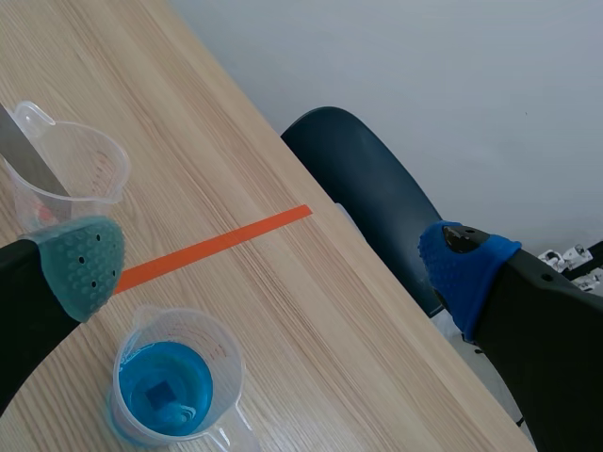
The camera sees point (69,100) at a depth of 46.2 centimetres.
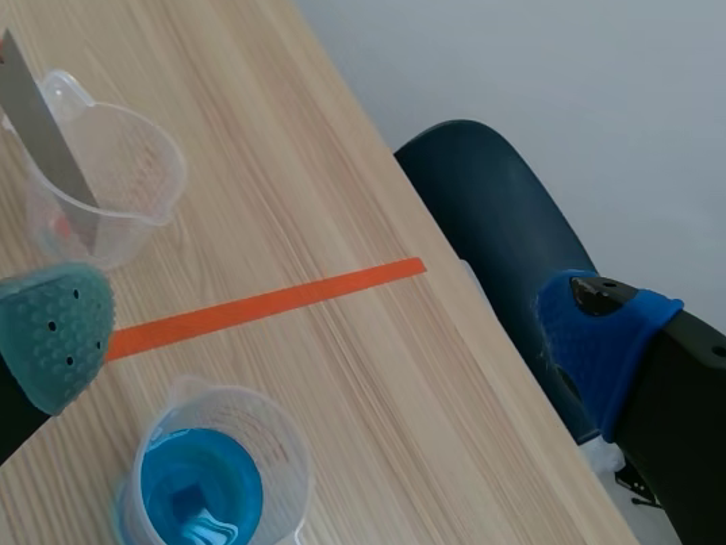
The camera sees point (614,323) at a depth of 8.9 centimetres.
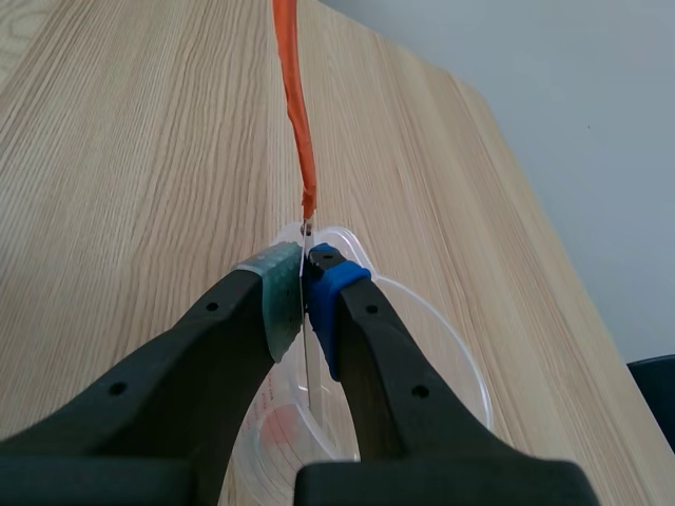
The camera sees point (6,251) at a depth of 19.3 centimetres.
